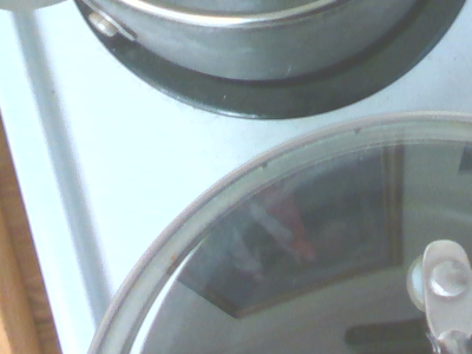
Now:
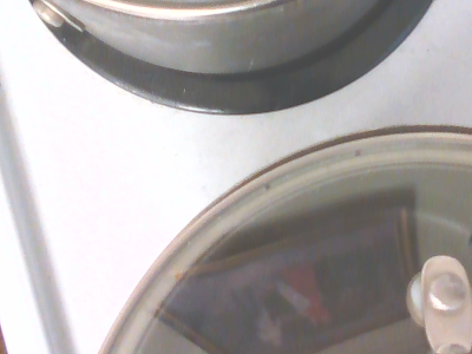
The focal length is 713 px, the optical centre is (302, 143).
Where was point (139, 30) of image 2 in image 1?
[189, 37]
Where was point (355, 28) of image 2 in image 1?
[386, 38]
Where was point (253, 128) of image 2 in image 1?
[288, 131]
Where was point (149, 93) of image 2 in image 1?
[191, 99]
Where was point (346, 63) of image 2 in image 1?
[376, 70]
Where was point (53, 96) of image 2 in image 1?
[102, 101]
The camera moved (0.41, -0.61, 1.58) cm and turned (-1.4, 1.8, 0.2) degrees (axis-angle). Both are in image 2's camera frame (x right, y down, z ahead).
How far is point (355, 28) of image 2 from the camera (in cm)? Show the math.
Same point in image 1: (386, 38)
Lens distortion: small
With the camera's turn undone = (386, 38) rotated by (1.4, -1.8, -0.2) degrees = (363, 20)
Shift in x = 363 - 355 = 8 px, too small to triangulate
Depth by eye: about 27.9 cm
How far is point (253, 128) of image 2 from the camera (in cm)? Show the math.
Same point in image 1: (288, 131)
Lens distortion: small
With the camera's turn undone = (288, 131) rotated by (1.4, -1.8, -0.2) degrees = (265, 114)
Shift in y = 114 - 128 = -14 px
Pixels from centre = 114 - 143 = -29 px
Depth = (focal length * move down - pixels from centre * move ahead) / shift = (713 * (-0.61) - (-29) * 1.58) / (-14) = (-434.93 - (-45.82)) / (-14) = -389.11 / (-14) = 27.8 cm
